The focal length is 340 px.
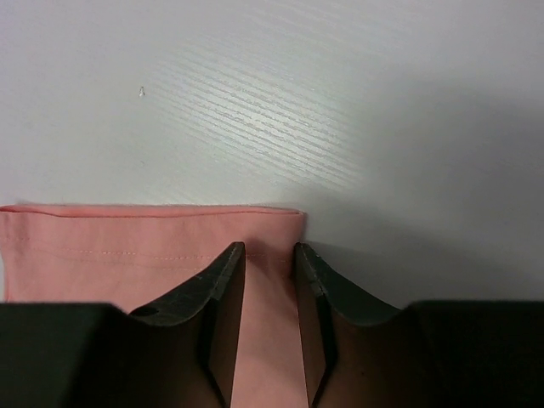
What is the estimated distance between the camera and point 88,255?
186mm

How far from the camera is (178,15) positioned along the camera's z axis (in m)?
0.156

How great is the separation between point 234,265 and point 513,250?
0.114 meters

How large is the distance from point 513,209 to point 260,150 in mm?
108

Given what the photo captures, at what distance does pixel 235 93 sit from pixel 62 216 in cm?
12.1

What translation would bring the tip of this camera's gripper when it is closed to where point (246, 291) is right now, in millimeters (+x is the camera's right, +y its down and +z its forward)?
(-11, 22, 13)

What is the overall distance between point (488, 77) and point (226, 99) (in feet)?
0.356

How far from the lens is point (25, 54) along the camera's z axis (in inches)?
7.07

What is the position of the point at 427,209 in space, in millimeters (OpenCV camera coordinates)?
(67, 3, 141)

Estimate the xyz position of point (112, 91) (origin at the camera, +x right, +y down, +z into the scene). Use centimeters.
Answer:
(-8.0, -5.7, 17.0)

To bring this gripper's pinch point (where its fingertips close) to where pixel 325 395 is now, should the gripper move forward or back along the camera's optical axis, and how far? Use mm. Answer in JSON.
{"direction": "back", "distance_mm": 80}

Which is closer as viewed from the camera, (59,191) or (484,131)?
(484,131)

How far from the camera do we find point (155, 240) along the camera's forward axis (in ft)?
0.572

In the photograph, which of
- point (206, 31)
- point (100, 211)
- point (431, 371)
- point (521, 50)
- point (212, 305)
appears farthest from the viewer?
point (100, 211)

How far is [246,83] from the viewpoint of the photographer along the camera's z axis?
15.3cm

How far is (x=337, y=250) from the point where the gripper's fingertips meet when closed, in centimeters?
3.1

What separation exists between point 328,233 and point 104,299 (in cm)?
13.1

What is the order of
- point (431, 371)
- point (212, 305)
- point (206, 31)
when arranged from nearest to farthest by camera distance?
point (431, 371)
point (212, 305)
point (206, 31)

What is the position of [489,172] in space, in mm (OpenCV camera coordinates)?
(89, -12, 133)

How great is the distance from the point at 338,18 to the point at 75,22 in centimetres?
13.3

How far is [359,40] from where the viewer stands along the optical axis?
138 millimetres

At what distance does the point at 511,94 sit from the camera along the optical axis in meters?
0.128

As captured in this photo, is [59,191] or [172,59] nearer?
[172,59]

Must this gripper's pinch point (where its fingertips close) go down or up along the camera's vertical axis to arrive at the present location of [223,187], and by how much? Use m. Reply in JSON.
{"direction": "up", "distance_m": 0.028}

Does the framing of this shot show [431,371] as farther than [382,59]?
No

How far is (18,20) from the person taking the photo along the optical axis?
178mm

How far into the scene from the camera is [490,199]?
13.5 cm
